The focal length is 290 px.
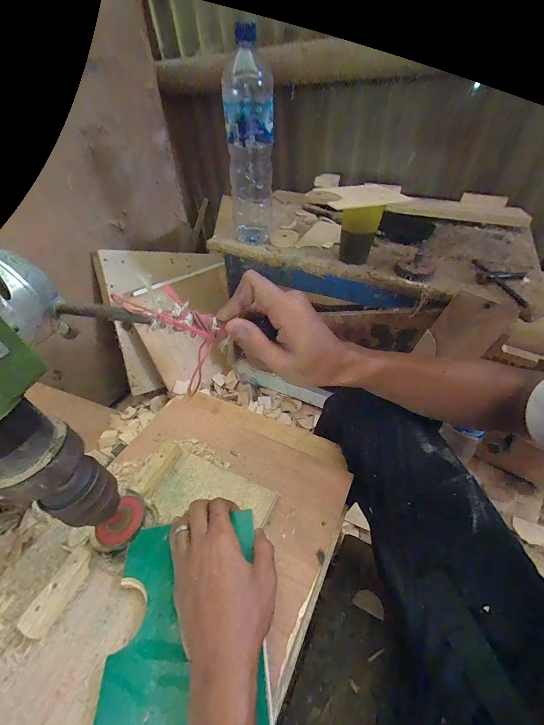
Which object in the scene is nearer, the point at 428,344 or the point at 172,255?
the point at 428,344

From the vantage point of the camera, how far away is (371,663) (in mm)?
433

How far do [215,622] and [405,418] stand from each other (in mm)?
262

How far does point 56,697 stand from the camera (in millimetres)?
251

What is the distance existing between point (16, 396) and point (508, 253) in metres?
0.765

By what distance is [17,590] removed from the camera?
32.1 cm

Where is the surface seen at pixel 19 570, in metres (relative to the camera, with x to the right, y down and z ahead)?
(-0.285, 0.236, 0.333)

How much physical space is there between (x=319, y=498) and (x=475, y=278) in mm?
462

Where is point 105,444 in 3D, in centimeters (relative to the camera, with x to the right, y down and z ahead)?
(-40.9, 20.3, 72.5)

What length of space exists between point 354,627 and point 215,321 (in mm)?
530

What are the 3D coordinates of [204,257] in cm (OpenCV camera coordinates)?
(-23.4, -36.2, 101.8)

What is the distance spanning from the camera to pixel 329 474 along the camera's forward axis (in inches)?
14.71

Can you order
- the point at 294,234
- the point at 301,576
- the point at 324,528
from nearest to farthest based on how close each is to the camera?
the point at 301,576
the point at 324,528
the point at 294,234

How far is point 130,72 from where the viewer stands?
0.780 metres

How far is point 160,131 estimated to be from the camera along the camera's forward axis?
91.6cm

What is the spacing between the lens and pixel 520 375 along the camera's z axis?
12.56 inches

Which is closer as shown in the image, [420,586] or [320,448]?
[420,586]

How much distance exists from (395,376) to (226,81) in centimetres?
56.0

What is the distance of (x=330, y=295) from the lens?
0.617 meters

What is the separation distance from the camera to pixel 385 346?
61.0 centimetres

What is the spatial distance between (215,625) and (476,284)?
589 millimetres

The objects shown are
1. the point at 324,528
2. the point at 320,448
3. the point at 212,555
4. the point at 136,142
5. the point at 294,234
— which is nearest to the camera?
the point at 212,555

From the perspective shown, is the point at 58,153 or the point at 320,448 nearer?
the point at 320,448
